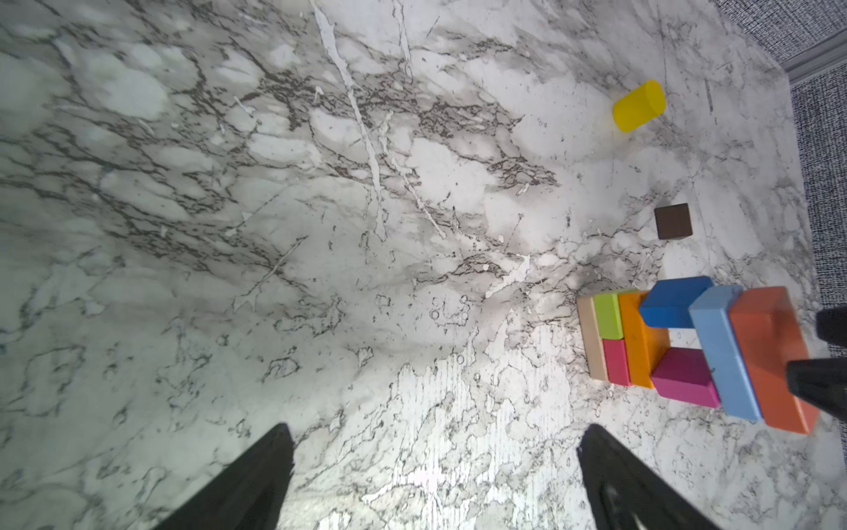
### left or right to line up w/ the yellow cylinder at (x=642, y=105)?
Right.

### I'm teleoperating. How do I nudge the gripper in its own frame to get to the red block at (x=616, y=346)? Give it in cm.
Right by 12.8 cm, down by 4.9 cm, forward by 10.0 cm.

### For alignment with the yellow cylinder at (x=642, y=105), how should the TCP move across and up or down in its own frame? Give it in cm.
Right by 18.4 cm, up by 9.3 cm.

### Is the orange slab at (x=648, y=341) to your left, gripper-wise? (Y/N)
N.

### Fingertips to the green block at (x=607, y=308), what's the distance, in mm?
Approx. 169 mm.

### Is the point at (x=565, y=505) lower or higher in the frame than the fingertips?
Lower.

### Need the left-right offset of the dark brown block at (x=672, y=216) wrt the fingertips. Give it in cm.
Right by 23.1 cm.

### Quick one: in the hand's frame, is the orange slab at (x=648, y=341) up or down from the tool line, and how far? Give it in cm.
Down by 3.6 cm.

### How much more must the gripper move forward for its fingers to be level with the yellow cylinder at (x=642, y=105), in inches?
Approx. 9.0 in.

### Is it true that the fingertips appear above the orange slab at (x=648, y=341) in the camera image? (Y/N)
N.

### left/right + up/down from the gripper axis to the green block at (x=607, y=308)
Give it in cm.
Right by 12.3 cm, down by 2.7 cm.

